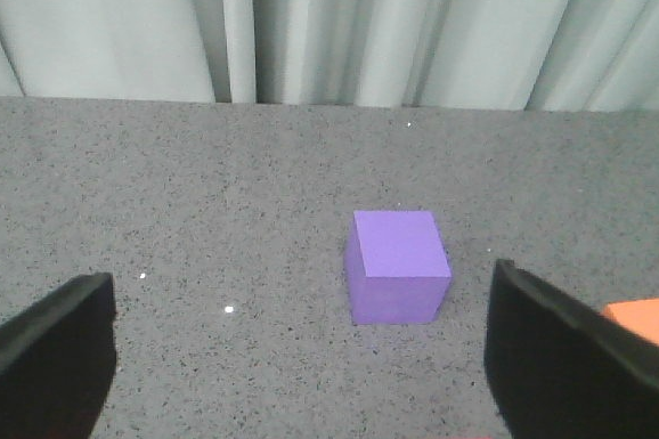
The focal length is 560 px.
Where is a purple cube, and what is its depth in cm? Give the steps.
Location: (398, 271)
Endpoints: (398, 211), (398, 323)
Apparent size = 323 - 211 = 112 px
Actual size ≈ 8.3 cm
Depth = focal length · actual size / apparent size = 560 · 8.3 / 112 = 41.5 cm
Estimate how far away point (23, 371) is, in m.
0.073
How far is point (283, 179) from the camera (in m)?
0.529
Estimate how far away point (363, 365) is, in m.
0.399
